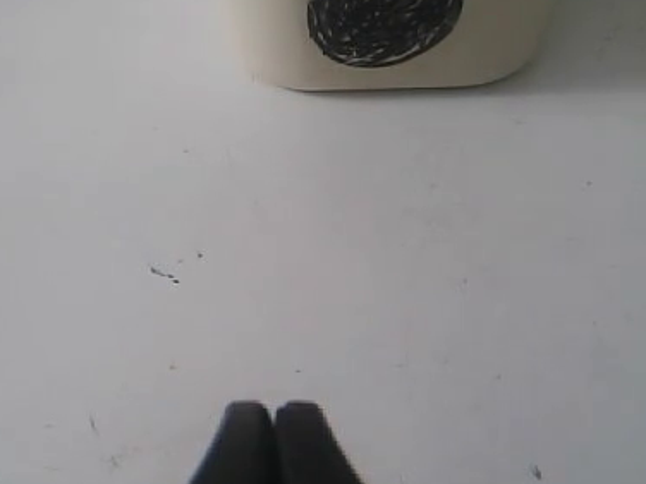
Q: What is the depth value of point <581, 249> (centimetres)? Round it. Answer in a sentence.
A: Looking through the camera, point <581, 249> is about 33 cm away.
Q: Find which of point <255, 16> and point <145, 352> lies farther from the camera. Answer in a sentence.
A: In terms of distance to the camera, between point <255, 16> and point <145, 352> the larger belongs to point <255, 16>.
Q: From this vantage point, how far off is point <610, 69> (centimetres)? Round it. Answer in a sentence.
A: The camera is separated from point <610, 69> by 42 cm.
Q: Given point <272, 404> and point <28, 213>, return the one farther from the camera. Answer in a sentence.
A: Out of point <272, 404> and point <28, 213>, the one further from the camera is point <28, 213>.
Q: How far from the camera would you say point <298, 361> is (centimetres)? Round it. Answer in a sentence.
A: In this image, the depth of point <298, 361> is roughly 29 cm.
